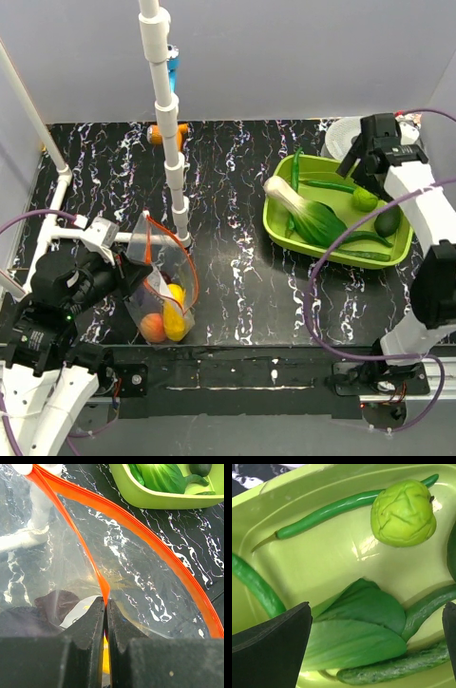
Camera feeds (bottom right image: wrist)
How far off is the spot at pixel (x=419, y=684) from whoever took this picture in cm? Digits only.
27.0
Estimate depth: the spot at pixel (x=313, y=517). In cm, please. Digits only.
28.6
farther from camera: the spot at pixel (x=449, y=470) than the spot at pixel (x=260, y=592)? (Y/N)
N
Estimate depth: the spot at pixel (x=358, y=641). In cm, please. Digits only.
25.0
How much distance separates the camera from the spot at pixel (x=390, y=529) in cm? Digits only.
21.6
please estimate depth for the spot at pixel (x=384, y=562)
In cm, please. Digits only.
28.4
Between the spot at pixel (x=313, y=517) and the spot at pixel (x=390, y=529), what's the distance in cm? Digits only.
11.0
